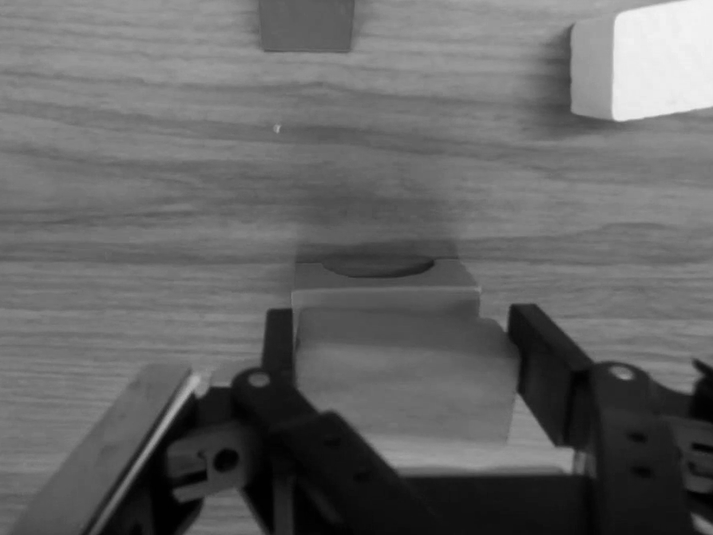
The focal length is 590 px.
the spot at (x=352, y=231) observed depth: 21.2 centimeters
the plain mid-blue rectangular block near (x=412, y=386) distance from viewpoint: 16.1 centimeters
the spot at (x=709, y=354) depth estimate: 23.3 centimeters
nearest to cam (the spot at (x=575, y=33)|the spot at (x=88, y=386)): the spot at (x=575, y=33)
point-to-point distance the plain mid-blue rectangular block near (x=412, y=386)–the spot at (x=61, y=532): 10.1 centimeters
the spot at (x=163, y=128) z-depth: 19.9 centimeters
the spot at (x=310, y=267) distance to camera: 21.1 centimeters
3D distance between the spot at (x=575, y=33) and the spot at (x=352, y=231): 9.5 centimeters
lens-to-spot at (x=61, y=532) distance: 7.7 centimeters
